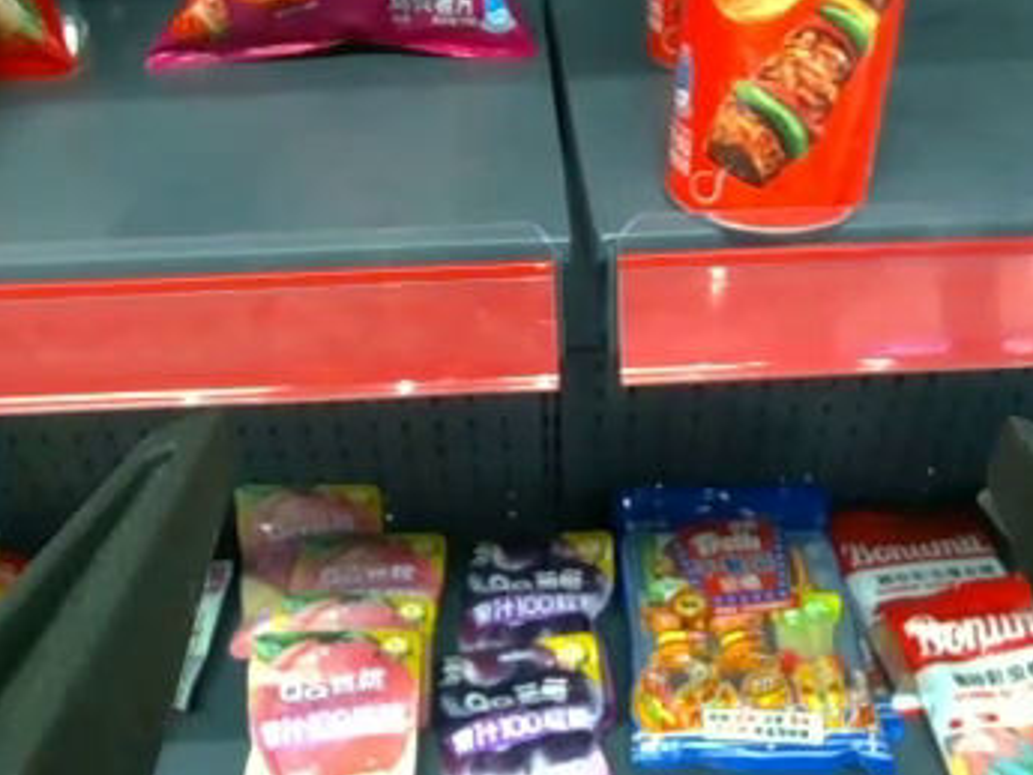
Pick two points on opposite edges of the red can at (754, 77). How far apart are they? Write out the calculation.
Physical size ≈ 6.1 cm
Endpoints: (678, 72), (887, 88)
Size in pixels = √((887 − 678)² + (88 − 72)²) = 210 px
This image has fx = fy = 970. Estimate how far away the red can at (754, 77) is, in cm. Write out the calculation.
Distance = focal length × physical size / size in pixels = 970 × 6.1 / 210 = 28.2 cm
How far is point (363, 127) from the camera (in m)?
0.369
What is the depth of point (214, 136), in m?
0.368
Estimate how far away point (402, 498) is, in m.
0.765
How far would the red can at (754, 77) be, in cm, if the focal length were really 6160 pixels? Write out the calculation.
Distance = focal length × physical size / size in pixels = 6160 × 6.1 / 210 = 178.9 cm
